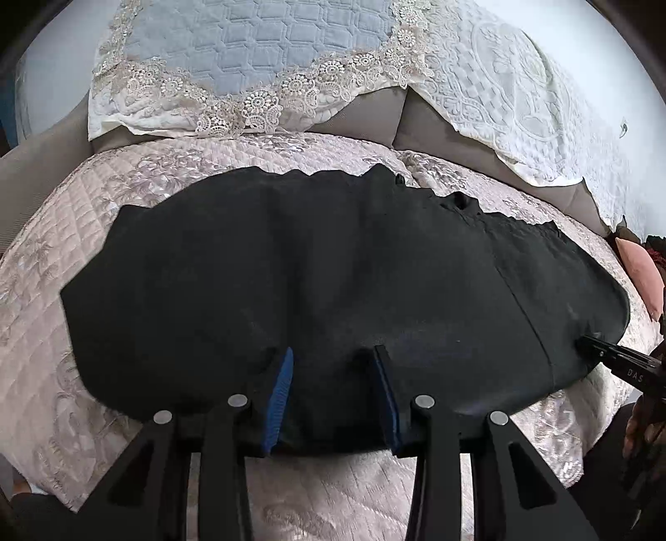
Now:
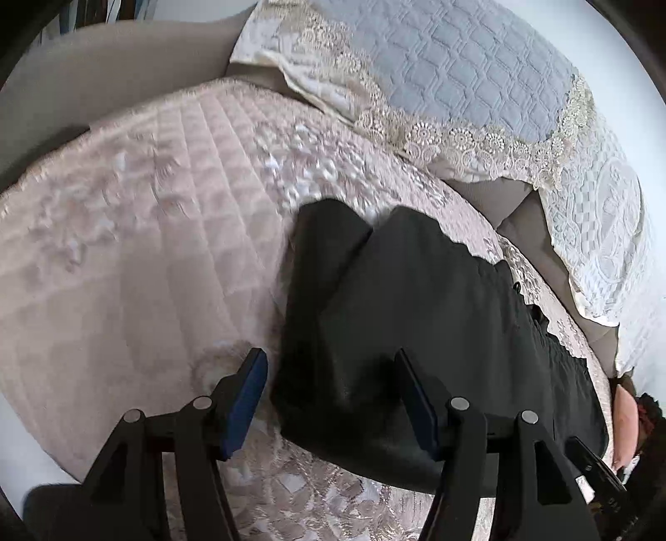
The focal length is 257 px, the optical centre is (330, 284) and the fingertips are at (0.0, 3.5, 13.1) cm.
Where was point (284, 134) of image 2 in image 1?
[127, 177]
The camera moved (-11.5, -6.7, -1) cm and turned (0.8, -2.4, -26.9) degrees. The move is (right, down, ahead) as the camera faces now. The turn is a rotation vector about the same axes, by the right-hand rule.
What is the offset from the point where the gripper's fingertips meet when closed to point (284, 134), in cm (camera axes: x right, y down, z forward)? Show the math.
Match in image 1: (127, 177)
Lens distortion: too large to triangulate
Depth ≈ 26.1 cm
Right of the camera ≈ -5.4 cm
Down from the camera ≈ -17.6 cm
Offset = (right, down, depth) − fingertips = (-5.4, -17.6, 26.1) − (0.0, 3.5, 13.1) = (-5.4, -21.1, 13.0) cm
Between the fingers? no
